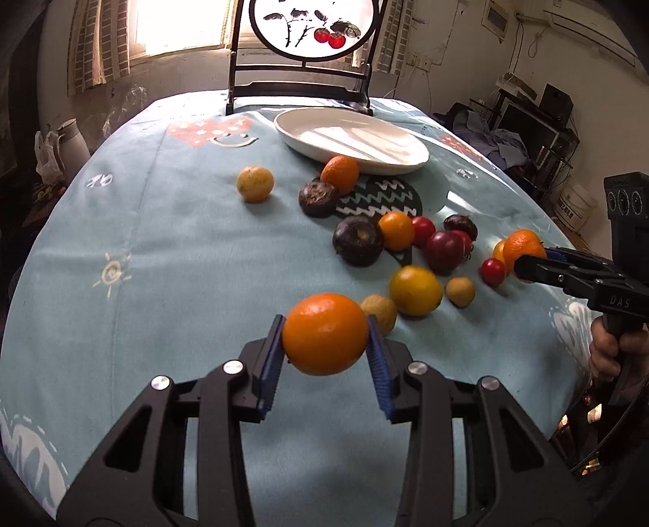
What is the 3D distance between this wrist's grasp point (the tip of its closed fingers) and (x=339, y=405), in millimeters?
57

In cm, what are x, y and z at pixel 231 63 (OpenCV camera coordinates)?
(-20.7, -43.1, 40.0)

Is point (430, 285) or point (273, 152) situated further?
point (273, 152)

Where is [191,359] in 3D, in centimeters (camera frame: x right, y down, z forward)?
(-8.6, 6.6, 13.5)

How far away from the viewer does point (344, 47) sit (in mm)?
445

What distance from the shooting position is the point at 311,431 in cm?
11.9

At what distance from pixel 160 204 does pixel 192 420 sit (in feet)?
0.70

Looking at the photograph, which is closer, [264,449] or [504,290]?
[264,449]

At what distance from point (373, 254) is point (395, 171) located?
15.6cm

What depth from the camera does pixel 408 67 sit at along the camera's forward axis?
1039 mm

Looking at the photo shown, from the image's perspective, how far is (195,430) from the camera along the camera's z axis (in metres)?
0.10

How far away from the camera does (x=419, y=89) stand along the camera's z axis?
1.15 metres

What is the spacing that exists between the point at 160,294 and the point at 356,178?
23.1cm

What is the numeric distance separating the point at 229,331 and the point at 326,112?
1.491 feet

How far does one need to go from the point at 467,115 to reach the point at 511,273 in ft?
4.39

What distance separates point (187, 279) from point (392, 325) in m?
0.16

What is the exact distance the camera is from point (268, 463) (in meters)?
0.10

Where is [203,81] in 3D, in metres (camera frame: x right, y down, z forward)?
(-0.559, -0.808, 0.836)

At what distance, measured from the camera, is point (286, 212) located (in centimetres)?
24.9

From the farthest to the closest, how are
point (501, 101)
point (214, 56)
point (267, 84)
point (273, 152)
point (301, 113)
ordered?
1. point (501, 101)
2. point (214, 56)
3. point (267, 84)
4. point (301, 113)
5. point (273, 152)

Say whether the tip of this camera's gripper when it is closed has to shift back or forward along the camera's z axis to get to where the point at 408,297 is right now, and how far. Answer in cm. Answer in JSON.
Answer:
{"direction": "forward", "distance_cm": 4.0}

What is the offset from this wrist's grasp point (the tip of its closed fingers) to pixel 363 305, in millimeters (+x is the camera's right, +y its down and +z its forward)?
(27, -2, 38)

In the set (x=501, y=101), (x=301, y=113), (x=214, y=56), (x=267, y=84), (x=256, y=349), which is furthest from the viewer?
(x=501, y=101)

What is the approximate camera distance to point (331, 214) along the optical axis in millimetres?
260

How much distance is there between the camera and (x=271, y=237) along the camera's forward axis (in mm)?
221

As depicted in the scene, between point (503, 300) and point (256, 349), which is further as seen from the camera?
point (503, 300)

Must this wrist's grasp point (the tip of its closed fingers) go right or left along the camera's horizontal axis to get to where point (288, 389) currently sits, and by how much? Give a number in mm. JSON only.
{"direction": "left", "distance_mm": 22}
